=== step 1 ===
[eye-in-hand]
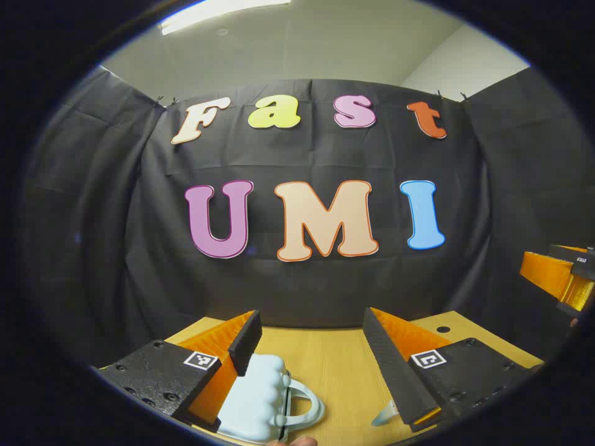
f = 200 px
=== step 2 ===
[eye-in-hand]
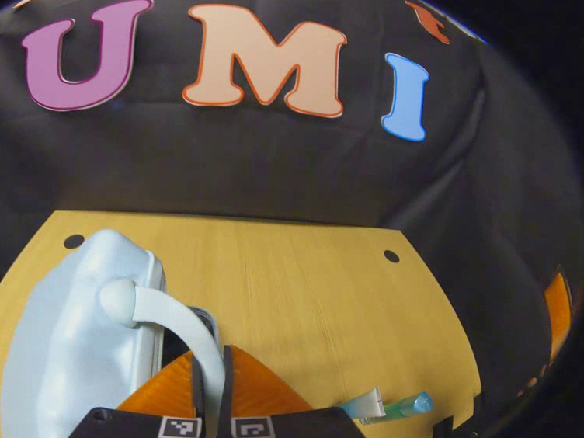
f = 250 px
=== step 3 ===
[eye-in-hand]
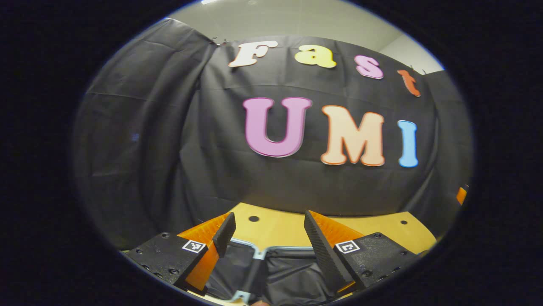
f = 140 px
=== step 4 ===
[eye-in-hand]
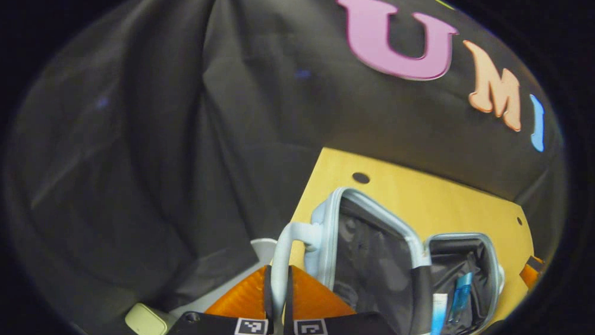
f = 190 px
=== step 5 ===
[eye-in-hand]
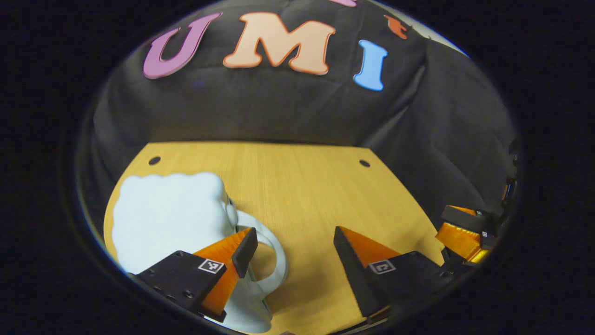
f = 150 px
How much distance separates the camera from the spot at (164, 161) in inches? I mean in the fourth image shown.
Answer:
17.1
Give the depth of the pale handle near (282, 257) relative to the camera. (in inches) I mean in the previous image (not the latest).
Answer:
5.0
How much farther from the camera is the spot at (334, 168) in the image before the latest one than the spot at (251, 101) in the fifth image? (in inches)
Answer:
4.9
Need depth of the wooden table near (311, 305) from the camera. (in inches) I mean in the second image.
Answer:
18.3
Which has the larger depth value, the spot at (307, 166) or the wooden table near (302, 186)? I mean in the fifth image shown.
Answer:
spot at (307, 166)
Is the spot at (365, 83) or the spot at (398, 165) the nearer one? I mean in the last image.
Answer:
spot at (365, 83)
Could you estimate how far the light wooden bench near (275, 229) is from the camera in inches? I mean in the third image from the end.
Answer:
19.2
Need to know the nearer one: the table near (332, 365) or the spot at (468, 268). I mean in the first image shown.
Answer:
table near (332, 365)
